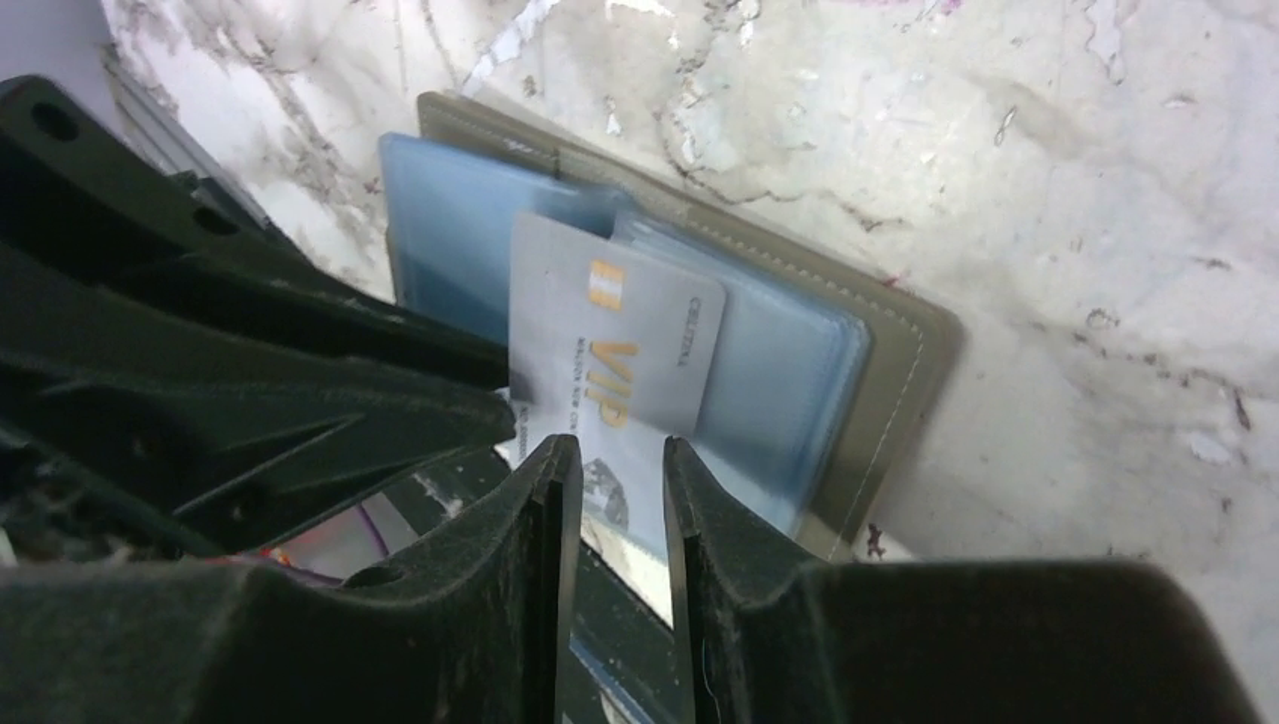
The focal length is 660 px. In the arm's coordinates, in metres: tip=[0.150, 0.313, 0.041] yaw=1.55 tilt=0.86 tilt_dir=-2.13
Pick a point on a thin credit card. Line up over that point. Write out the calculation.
Thin credit card: pixel (614, 315)
Spot straight below the gripper: (663, 424)
Offset right in the image ≈ -0.012 m
Offset up in the image ≈ 0.027 m
Image right, in the arm's axes = (cos(yaw), sin(yaw)) = (cos(1.55), sin(1.55)) = (0.021, 1.000)
Image up, in the arm's axes = (-sin(yaw), cos(yaw)) = (-1.000, 0.021)
Move = offset right · image right + offset up · image up = -0.012 · (0.021, 1.000) + 0.027 · (-1.000, 0.021) = (-0.027, -0.011) m
Target = tip + move = (0.150, 0.313) + (-0.027, -0.011) = (0.123, 0.302) m
Distance to move = √((-0.027)² + (-0.011)²) = 0.029 m
Lined up already (within 0.02 m)? 0.029 ≥ 0.02, so no
